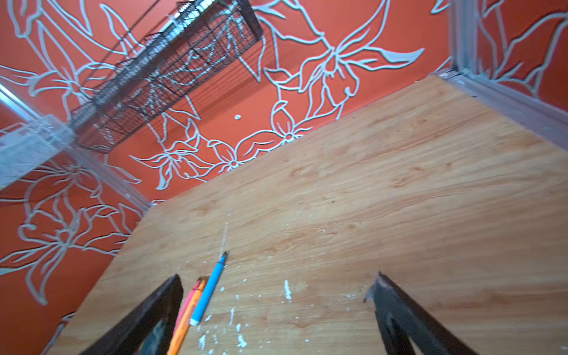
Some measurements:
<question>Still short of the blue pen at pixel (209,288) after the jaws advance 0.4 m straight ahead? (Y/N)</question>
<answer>N.</answer>
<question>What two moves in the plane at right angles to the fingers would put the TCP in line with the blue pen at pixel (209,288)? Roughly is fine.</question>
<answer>Left by 0.12 m, down by 0.26 m.</answer>
